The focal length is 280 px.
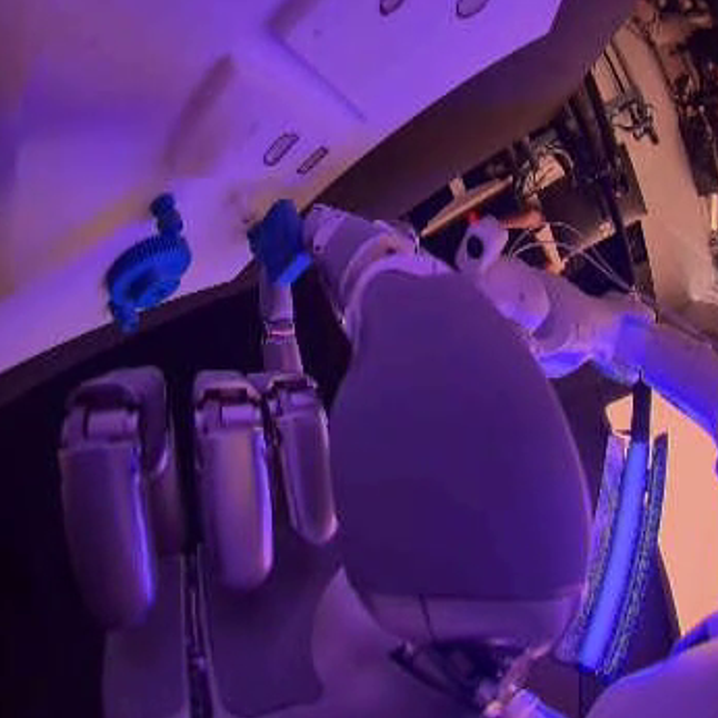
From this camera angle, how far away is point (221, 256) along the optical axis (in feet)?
0.778

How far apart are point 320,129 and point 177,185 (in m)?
0.084

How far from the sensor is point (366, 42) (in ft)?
0.296

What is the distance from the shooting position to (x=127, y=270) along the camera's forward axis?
0.128m

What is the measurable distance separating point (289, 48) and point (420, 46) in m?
0.073

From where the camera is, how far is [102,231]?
9.7 centimetres

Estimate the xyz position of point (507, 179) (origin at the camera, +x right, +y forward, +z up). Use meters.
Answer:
(0.784, 1.231, 0.736)

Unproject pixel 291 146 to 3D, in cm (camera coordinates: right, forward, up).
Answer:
(-3.7, 13.8, 9.7)

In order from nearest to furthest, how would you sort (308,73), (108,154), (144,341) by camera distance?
(108,154)
(308,73)
(144,341)

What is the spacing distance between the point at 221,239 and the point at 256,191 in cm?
5.7

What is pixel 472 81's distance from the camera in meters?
0.180

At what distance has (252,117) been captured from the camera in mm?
99

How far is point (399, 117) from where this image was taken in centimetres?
17.9

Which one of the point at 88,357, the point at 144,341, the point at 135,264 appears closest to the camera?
the point at 135,264

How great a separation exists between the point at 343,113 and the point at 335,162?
6.4cm

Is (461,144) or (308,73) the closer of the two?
(308,73)

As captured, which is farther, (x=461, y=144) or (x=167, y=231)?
(x=461, y=144)

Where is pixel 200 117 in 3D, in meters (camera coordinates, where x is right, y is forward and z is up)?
(-0.061, 0.082, 0.076)

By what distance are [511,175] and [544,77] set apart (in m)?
1.237

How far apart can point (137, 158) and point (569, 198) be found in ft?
4.913

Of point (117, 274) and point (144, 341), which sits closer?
point (117, 274)

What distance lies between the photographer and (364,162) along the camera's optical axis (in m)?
0.238

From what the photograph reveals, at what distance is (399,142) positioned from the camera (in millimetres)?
236
